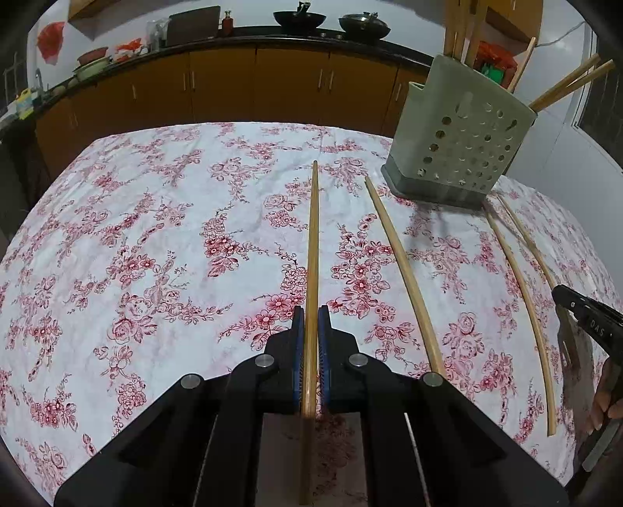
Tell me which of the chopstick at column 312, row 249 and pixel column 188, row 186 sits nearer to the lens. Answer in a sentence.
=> That's the chopstick at column 312, row 249.
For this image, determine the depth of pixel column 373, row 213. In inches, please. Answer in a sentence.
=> Pixel column 373, row 213 sits about 7.8 in away.
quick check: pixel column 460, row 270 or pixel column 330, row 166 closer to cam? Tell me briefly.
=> pixel column 460, row 270
